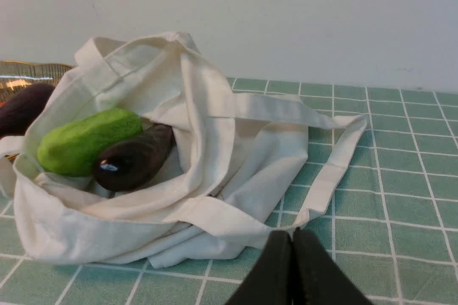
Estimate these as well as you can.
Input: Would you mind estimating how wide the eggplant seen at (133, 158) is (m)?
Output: 0.040
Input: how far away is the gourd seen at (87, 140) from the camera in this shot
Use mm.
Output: 319
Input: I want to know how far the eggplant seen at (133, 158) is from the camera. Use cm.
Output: 31.5
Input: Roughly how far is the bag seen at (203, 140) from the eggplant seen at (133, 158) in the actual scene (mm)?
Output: 58
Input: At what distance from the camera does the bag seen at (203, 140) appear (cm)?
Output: 32.6
